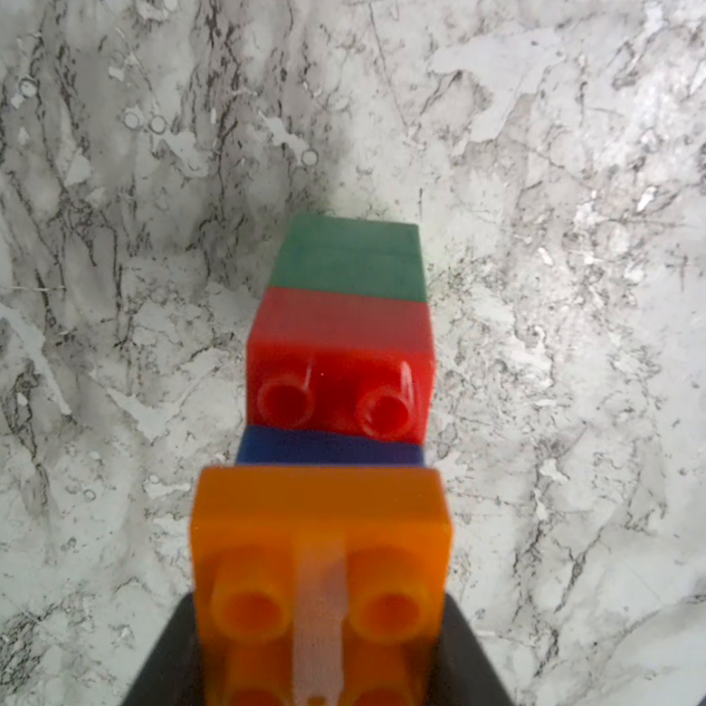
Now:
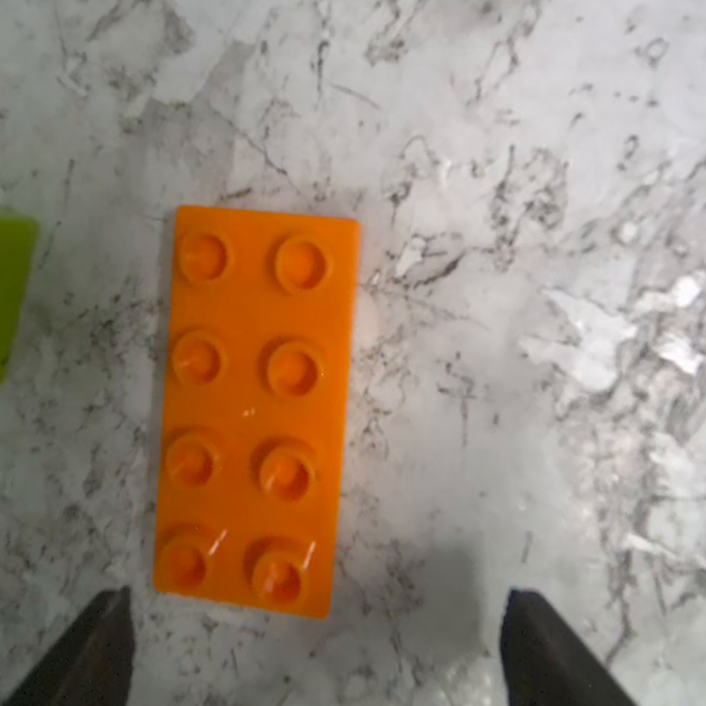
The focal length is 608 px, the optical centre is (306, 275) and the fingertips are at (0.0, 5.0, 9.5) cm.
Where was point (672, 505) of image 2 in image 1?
out of view
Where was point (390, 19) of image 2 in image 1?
[628, 59]
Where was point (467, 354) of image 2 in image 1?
[683, 243]
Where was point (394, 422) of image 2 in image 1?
[640, 288]
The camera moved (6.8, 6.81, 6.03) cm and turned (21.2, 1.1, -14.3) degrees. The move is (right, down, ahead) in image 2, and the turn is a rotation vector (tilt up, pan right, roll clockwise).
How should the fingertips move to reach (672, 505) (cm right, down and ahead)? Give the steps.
Match in image 1: out of view, so can't triangulate
Depth by eye ~ 9.9 cm
Right of the camera ~ 6.0 cm
Down from the camera ~ 3.5 cm
From the fingertips = (right, down, depth) - fingertips = (6.0, 3.5, 9.9) - (0.0, 5.0, 9.5) = (6.0, -1.5, 0.4) cm
Between the fingers? no
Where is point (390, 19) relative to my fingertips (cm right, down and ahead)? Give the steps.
Match in image 1: (628, 59)
Lens distortion: small
With the camera's turn undone = (628, 59) rotated by (-21.2, -1.1, 14.3) degrees = (616, 371)
Disparity in y = 371 - 19 = 352 px
Pixels from centre = 371 - 275 = 96 px
Depth = (focal length * move down - pixels from centre * move ahead) / disparity = (608 * 6.81 - 96 * 6.03) / 352 = (4140.48 - 578.88) / 352 = 3561.6 / 352 = 10.1 cm
Right of the camera ~ 1.4 cm
Down from the camera ~ -4.0 cm
From the fingertips = (right, down, depth) - fingertips = (1.4, -4.0, 10.1) - (0.0, 5.0, 9.5) = (1.4, -9.0, 0.6) cm
Between the fingers? no
